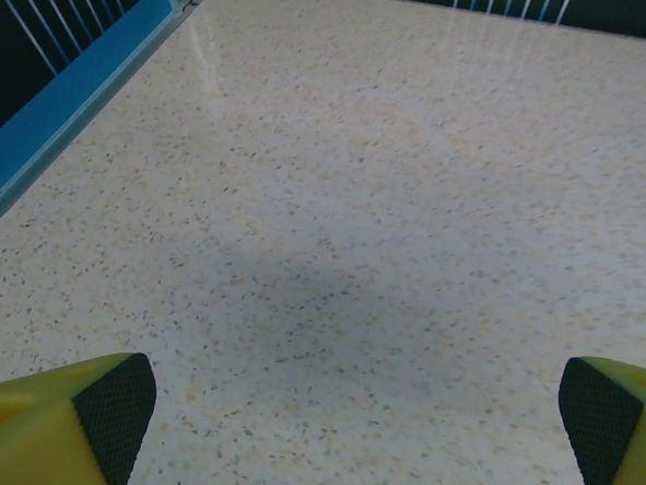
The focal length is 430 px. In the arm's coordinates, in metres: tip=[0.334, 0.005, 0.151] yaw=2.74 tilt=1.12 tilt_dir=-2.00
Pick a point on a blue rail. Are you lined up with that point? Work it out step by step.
Blue rail: at (78, 96)
Going straight down, the gripper lands at: (339, 466)
Offset right in the image ≈ -0.266 m
Offset up in the image ≈ 0.316 m
Image right, in the arm's axes = (cos(yaw), sin(yaw)) = (cos(2.74), sin(2.74)) = (-0.920, 0.391)
Image up, in the arm's axes = (-sin(yaw), cos(yaw)) = (-0.391, -0.920)
Move = offset right × image right + offset up × image up = -0.266 × (-0.920, 0.391) + 0.316 × (-0.391, -0.920) = (0.121, -0.395) m
Goal = tip + move = (0.334, 0.005) + (0.121, -0.395) = (0.455, -0.390) m
Distance to move = √(0.121² + (-0.395)²) = 0.413 m
Lined up (within 0.02 m)? 0.413 ≥ 0.02, so no
